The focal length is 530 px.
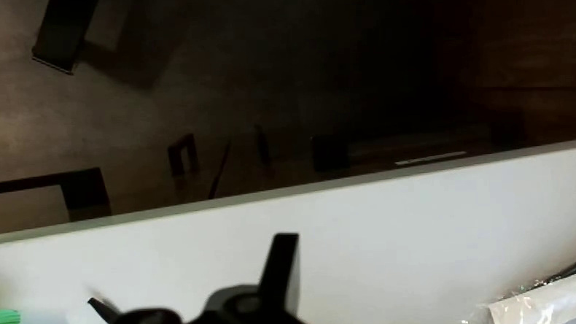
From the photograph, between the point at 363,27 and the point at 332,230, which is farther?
the point at 363,27

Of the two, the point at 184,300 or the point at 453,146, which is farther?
the point at 453,146

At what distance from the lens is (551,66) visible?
705mm

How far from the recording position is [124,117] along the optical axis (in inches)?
49.48

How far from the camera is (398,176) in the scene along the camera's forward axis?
40.5 cm

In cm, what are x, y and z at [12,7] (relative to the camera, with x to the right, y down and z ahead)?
(-56.9, -31.8, 120.4)

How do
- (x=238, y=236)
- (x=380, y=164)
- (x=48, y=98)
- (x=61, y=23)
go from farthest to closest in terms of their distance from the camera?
(x=48, y=98) > (x=61, y=23) > (x=380, y=164) > (x=238, y=236)

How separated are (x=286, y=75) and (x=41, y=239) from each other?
0.930 metres

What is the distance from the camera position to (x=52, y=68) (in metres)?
1.228

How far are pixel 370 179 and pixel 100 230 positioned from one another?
0.659 ft

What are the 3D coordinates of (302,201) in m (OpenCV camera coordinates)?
(0.011, 0.029, 0.400)

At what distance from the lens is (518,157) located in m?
0.412

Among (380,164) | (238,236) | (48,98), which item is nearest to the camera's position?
(238,236)

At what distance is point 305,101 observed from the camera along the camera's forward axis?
1279 millimetres

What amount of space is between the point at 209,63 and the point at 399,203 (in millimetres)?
920

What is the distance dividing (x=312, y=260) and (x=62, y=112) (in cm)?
99.8

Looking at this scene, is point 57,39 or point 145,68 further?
point 145,68

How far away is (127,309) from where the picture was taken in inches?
15.76

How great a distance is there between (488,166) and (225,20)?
937 mm

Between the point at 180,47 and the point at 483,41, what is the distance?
0.664 m

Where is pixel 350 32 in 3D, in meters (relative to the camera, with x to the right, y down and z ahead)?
(0.147, -0.300, 1.260)

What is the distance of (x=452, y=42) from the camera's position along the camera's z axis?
1052mm

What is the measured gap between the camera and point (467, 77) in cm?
99.7
